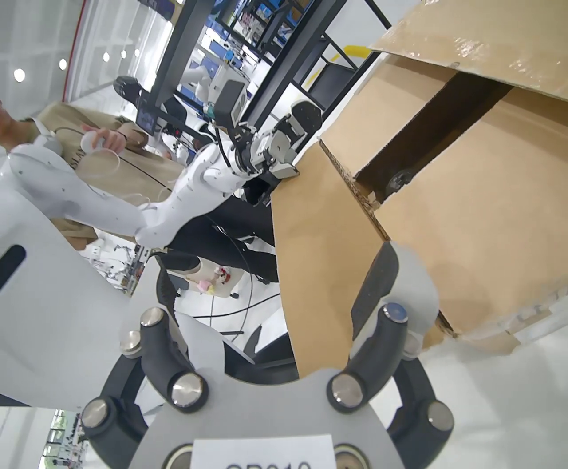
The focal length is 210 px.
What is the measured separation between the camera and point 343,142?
0.27 m

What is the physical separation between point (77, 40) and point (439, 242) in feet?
22.06

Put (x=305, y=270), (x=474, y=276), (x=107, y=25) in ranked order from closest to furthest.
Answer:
(x=474, y=276)
(x=305, y=270)
(x=107, y=25)

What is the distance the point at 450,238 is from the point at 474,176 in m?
0.05

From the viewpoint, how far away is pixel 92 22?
3.59 meters

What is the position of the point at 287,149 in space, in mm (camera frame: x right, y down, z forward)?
(14, -153, 386)

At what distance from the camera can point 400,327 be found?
0.231ft

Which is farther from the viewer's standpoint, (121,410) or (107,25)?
(107,25)

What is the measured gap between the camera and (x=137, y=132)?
0.77m

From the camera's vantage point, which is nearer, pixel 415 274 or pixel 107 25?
pixel 415 274

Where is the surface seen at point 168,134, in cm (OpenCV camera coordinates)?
(-72.9, -66.1, 137.8)

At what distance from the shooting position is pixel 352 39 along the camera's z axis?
1810mm

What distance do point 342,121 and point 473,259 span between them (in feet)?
0.79

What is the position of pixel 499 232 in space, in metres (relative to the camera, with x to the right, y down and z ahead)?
(0.129, -0.002, 0.118)

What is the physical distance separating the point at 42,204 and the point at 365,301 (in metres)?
0.57

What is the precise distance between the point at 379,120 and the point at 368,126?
0.01m

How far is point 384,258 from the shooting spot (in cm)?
9.3

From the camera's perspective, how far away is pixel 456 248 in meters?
0.13

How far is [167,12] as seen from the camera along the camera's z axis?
1.753 ft

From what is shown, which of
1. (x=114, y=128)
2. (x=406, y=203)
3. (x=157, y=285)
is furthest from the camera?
(x=114, y=128)

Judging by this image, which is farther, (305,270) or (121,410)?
(305,270)

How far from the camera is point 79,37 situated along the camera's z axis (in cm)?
367.3
